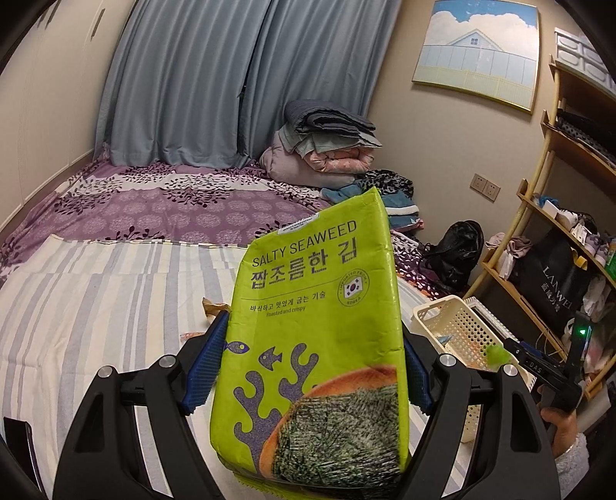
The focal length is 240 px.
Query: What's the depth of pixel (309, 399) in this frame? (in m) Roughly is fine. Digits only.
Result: 0.07
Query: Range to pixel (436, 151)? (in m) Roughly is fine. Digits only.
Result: 1.18
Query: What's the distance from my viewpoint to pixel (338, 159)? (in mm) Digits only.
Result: 1367
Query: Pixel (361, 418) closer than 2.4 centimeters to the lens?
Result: No.
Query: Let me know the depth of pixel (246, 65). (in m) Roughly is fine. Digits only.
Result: 1.03
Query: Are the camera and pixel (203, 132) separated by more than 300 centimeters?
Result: No.
